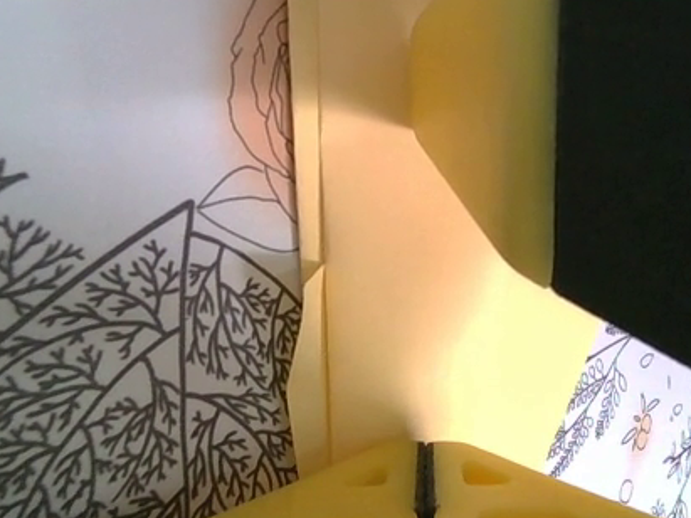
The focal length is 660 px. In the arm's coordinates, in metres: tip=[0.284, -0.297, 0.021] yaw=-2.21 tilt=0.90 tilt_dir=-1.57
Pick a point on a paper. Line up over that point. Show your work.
Paper: at (83, 259)
Spot straight below the gripper: (390, 460)
Error right in the image ≈ -0.045 m
Error up in the image ≈ 0.032 m
Image right, in the arm's axes = (cos(yaw), sin(yaw)) = (cos(-2.21), sin(-2.21)) = (-0.597, -0.803)
Image up, in the arm's axes = (-sin(yaw), cos(yaw)) = (0.803, -0.597)
Move = error right × image right + error up × image up = -0.045 × (-0.597, -0.803) + 0.032 × (0.803, -0.597) = (0.053, 0.017) m
Target = tip + move = (0.284, -0.297) + (0.053, 0.017) = (0.337, -0.280) m
Length of the move = √(0.053² + 0.017²) = 0.056 m
Lined up before moving (within 0.02 m)? 0.056 ≥ 0.02, so no
